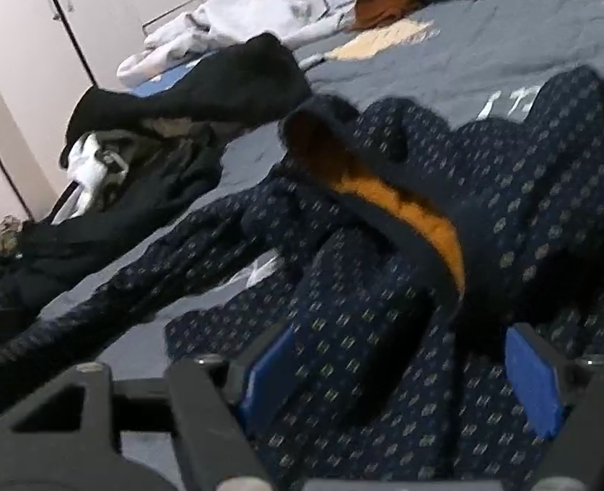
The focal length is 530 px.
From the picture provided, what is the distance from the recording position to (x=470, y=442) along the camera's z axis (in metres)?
0.224

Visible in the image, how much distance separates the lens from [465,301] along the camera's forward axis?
0.250 meters

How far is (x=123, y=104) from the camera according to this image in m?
0.759

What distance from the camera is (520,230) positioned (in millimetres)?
242

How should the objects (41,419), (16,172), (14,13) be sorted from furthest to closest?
(16,172), (14,13), (41,419)

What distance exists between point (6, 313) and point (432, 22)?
0.856 meters

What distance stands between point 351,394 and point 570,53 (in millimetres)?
507

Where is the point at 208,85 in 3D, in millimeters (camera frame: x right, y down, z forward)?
(-148, -240, 792)

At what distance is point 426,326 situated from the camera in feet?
0.925

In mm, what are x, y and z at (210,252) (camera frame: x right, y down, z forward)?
(-81, 7, 468)

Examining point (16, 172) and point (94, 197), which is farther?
point (16, 172)

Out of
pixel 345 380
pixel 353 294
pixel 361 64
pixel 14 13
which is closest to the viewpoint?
pixel 345 380

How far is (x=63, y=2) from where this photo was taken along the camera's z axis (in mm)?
1979

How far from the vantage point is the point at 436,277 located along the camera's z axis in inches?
11.54

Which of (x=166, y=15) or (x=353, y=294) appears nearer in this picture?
(x=353, y=294)

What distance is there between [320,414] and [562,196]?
0.166 meters

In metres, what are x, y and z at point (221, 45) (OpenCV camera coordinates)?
(-0.220, -0.504, 1.300)

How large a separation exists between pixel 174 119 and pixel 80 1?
1689mm

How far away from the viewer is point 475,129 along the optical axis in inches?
14.40

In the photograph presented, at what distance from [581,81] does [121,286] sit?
0.399 m

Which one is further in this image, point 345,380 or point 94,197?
point 94,197

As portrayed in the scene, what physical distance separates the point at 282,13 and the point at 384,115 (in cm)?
103.5

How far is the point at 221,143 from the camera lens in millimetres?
758
